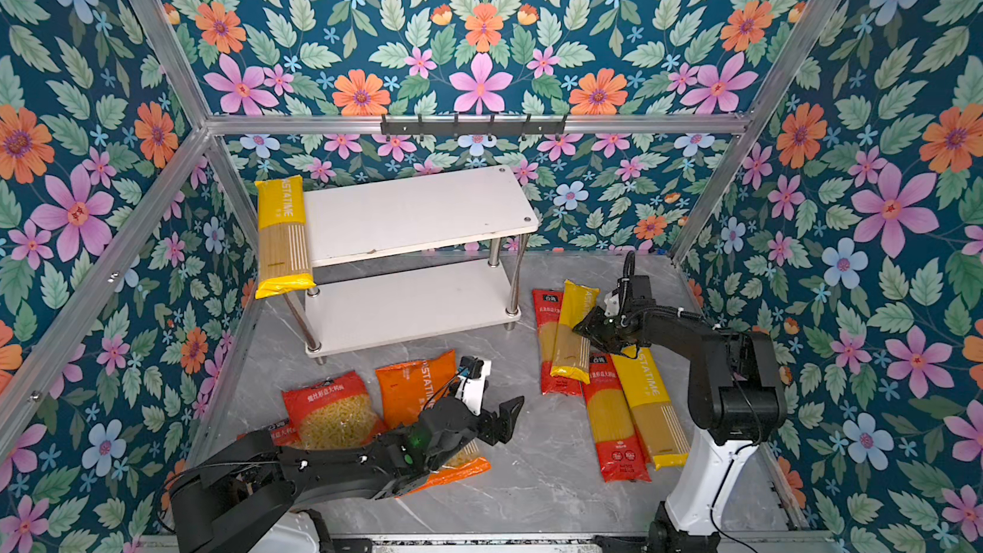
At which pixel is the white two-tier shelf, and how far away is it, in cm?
(441, 252), 126.7 cm
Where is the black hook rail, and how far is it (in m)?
(420, 128), 0.933 m
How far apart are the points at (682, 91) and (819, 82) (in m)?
0.226
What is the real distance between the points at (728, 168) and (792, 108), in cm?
17.9
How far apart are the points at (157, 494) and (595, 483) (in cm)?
85.0
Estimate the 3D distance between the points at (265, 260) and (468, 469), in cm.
53.3
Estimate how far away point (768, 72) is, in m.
0.873
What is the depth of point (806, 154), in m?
0.828
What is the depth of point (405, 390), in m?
0.931
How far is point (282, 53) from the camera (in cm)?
84.9
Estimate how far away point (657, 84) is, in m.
0.897
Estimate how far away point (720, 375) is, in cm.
54.9
